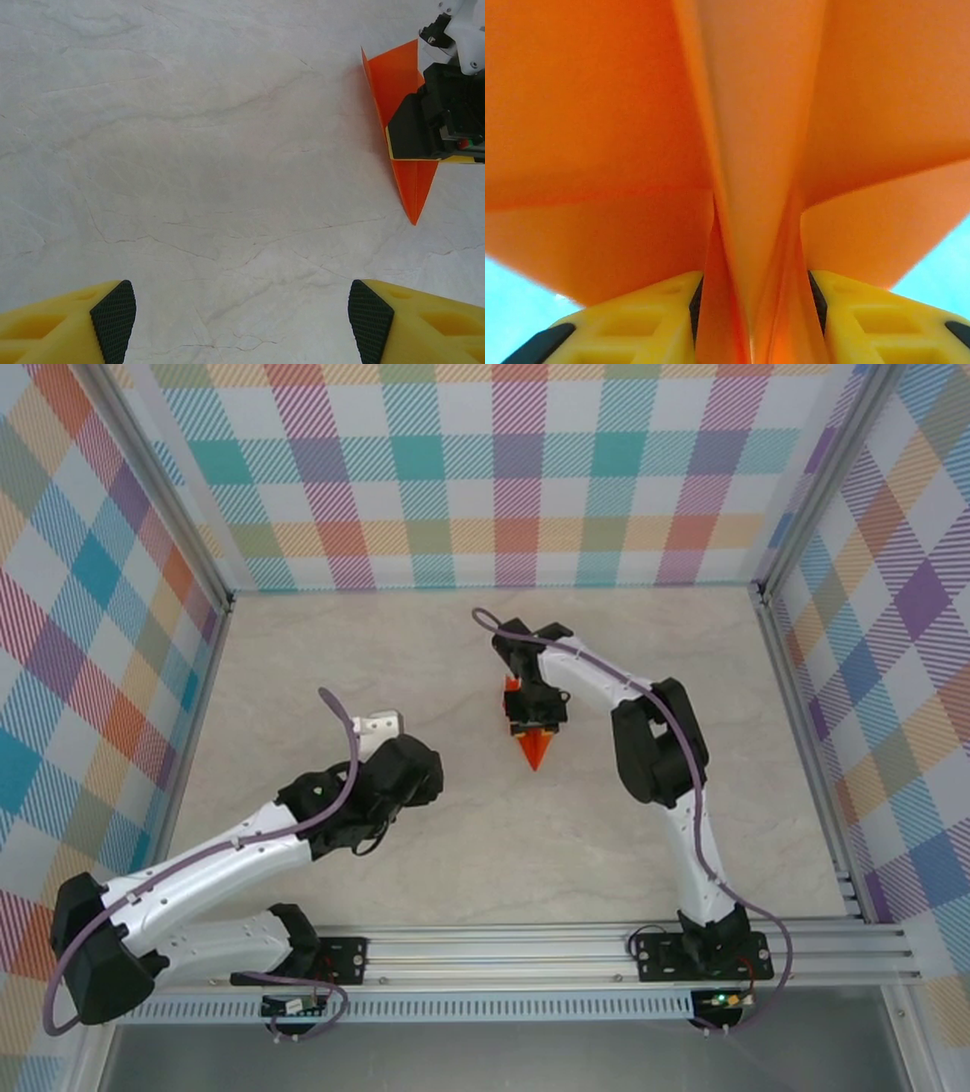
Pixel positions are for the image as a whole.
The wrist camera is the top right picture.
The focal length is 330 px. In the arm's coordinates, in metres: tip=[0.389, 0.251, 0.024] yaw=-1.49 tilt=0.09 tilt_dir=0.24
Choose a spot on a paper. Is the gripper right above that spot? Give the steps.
Paper: at (756, 110)
Spot straight below the gripper: (757, 280)
Gap right in the picture ~ 0.000 m
Gap up in the picture ~ 0.048 m
Picture right, in the arm's axes = (cos(yaw), sin(yaw)) = (cos(-1.49), sin(-1.49)) = (0.081, -0.997)
Picture up, in the arm's axes = (-sin(yaw), cos(yaw)) = (0.997, 0.081)
Move = gap right * picture right + gap up * picture up = 0.000 * (0.081, -0.997) + 0.048 * (0.997, 0.081) = (0.048, 0.004) m
Goal = tip + move = (0.389, 0.251) + (0.048, 0.004) = (0.437, 0.255) m
Distance to move = sqrt(0.048**2 + 0.004**2) = 0.048 m
Lined up (within 0.02 m)? 0.048 >= 0.02, so no
